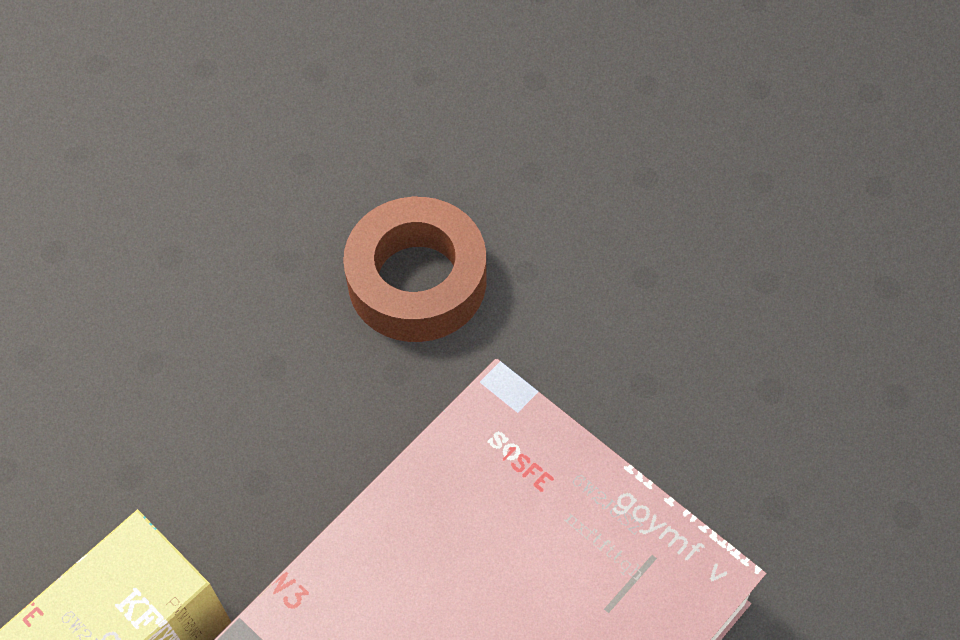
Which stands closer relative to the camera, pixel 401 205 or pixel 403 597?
pixel 403 597

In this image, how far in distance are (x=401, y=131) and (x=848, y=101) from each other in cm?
19.2

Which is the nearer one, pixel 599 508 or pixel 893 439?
pixel 599 508

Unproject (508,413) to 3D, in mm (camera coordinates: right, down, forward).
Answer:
(10, 33, 518)

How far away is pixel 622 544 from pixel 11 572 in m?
0.22

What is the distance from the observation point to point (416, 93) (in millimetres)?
629

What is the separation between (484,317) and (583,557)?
0.12 m

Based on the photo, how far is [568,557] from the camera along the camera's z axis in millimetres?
492

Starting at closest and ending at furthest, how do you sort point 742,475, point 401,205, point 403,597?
1. point 403,597
2. point 742,475
3. point 401,205

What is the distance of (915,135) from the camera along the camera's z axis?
2.016ft

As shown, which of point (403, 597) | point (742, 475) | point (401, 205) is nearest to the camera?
point (403, 597)

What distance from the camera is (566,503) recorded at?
1.645 ft

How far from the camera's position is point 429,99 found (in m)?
0.63

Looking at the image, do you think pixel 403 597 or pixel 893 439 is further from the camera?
pixel 893 439

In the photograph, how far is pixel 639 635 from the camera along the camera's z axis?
0.48m

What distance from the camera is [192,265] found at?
0.59 m

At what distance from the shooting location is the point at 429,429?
0.52 m

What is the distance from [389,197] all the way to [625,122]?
4.20 inches

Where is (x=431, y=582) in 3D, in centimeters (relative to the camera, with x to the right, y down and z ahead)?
(-1.6, 8.8, 48.9)

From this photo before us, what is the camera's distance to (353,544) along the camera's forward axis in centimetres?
49.5

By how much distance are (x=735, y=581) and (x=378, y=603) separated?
0.394 feet

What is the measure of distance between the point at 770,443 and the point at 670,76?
6.92 inches

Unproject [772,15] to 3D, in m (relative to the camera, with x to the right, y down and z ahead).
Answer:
(0.130, -0.136, 0.646)
